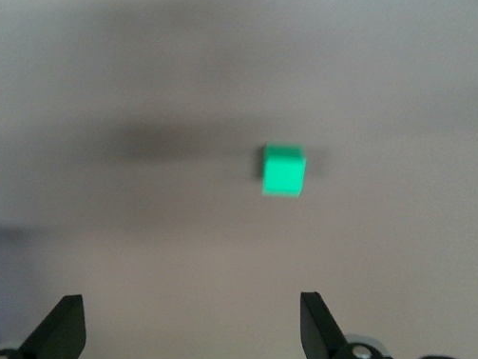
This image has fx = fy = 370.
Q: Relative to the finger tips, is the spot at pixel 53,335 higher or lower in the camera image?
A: lower
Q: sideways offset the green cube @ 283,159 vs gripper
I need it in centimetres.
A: 7.4 centimetres right
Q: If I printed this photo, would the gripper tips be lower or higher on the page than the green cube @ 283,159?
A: lower
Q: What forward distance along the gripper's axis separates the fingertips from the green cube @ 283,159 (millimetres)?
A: roughly 183 millimetres
